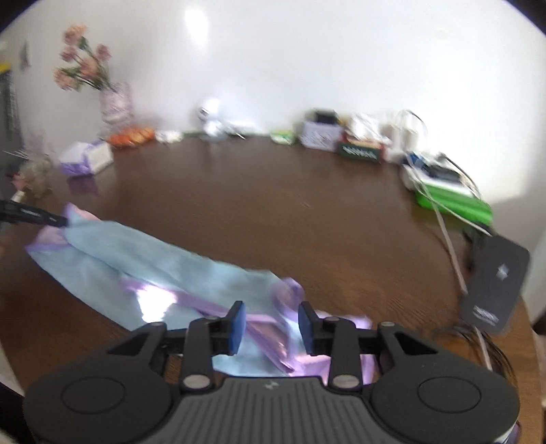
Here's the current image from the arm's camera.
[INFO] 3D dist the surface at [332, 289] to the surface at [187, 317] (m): 0.145
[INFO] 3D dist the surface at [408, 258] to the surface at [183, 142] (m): 0.693
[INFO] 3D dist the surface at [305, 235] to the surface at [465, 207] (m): 0.299
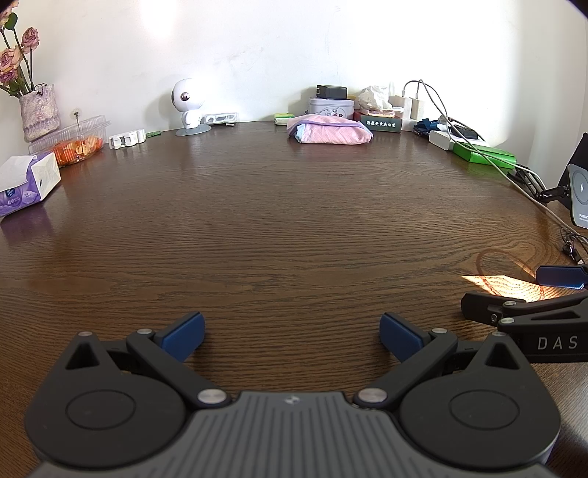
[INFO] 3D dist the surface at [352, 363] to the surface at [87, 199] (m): 0.394
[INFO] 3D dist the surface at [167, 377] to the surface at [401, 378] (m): 0.065
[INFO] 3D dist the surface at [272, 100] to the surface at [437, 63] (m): 0.471
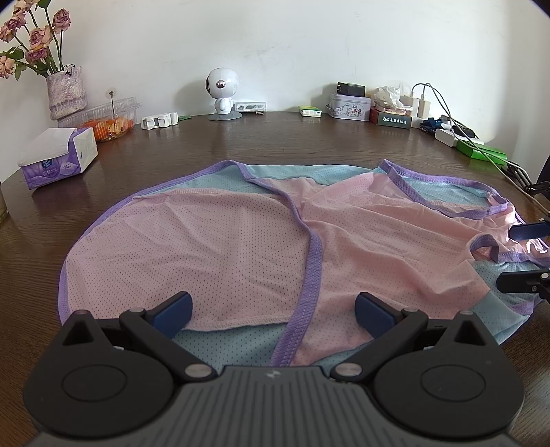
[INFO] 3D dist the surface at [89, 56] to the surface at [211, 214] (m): 0.793
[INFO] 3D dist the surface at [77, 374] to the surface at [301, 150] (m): 0.391
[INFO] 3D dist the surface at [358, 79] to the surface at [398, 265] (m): 0.648
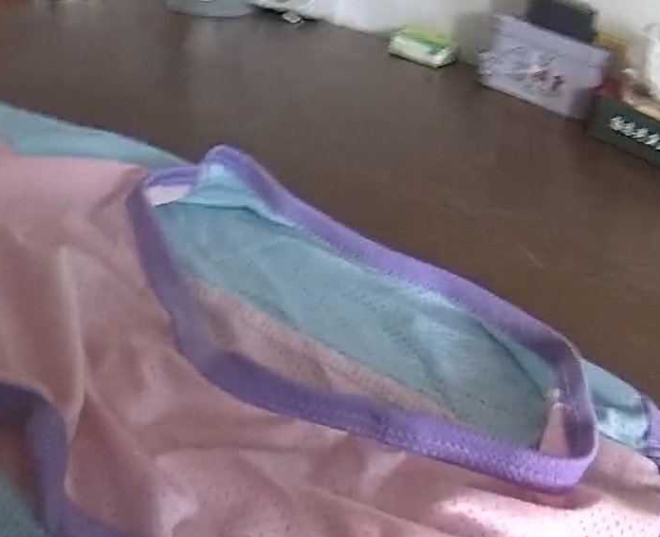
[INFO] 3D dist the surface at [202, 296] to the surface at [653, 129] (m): 0.425
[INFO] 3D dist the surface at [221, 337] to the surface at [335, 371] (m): 0.037
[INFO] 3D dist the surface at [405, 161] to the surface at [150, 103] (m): 0.152
